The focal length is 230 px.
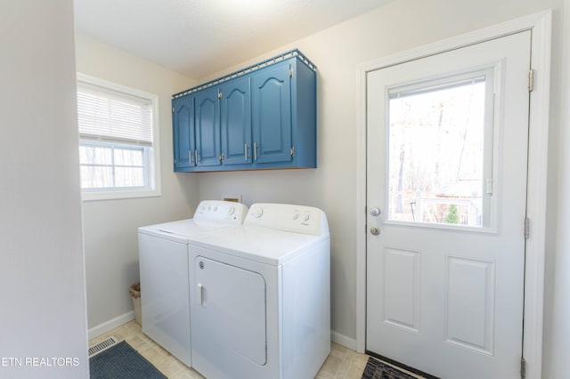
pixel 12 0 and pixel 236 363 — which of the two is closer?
pixel 12 0

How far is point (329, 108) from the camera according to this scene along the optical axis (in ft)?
5.97

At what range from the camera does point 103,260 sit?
203 centimetres

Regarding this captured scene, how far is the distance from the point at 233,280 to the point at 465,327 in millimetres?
1428

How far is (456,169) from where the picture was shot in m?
1.41

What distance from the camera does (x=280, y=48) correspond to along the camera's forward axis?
203 centimetres

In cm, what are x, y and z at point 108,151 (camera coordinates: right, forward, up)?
(-159, 209, 34)

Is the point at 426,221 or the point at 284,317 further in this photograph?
the point at 426,221

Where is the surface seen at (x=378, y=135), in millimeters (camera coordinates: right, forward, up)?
(655, 1631, 379)

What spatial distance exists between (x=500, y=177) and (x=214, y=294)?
177cm

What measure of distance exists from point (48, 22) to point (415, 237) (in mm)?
1860

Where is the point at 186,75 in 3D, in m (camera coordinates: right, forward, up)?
(-1.09, 2.57, 1.27)

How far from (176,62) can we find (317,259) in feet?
7.49

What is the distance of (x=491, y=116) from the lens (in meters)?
1.30

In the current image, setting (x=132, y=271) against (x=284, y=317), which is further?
(x=132, y=271)

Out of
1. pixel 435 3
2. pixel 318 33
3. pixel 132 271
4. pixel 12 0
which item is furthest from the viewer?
pixel 132 271

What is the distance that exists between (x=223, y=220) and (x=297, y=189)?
72 cm

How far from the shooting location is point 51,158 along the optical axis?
521 millimetres

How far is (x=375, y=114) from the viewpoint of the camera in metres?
1.64

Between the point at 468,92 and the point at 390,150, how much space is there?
0.53 m

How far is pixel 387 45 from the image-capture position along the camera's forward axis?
158cm

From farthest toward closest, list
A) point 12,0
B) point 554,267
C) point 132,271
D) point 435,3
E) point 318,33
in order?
point 132,271
point 318,33
point 435,3
point 554,267
point 12,0

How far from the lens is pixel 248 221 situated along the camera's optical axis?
192 centimetres
